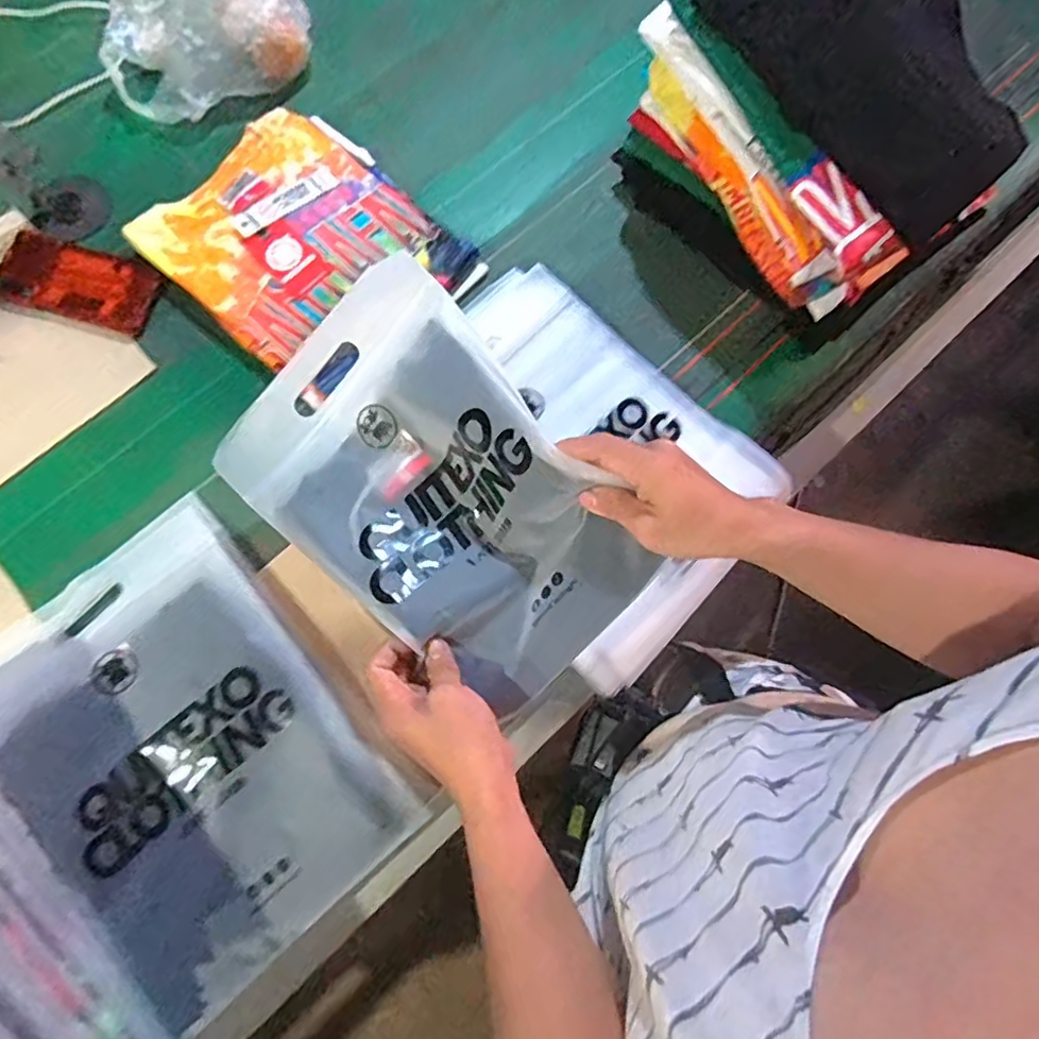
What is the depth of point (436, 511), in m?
0.507
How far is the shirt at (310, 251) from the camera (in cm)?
68.1
